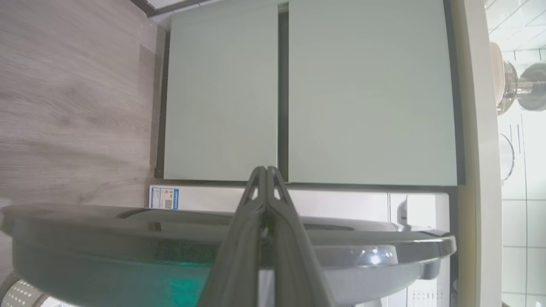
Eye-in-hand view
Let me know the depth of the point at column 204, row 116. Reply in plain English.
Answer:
In camera coordinates, the point at column 204, row 116 has a depth of 635 mm.
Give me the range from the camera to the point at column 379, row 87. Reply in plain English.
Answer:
The distance from the camera to the point at column 379, row 87 comes out to 489 mm.
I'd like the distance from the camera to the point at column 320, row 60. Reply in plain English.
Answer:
The distance between the lens and the point at column 320, row 60 is 542 mm.
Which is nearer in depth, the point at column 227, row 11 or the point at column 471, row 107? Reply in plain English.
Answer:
In this photo, of the point at column 227, row 11 and the point at column 471, row 107, the one closer to the camera is the point at column 471, row 107.
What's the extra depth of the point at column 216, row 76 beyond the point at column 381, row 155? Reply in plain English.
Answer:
The distance from the camera to the point at column 216, row 76 minus the distance to the point at column 381, row 155 comes out to 167 mm.
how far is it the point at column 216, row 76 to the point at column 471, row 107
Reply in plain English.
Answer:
As the crow flies, the point at column 216, row 76 to the point at column 471, row 107 is 635 mm.
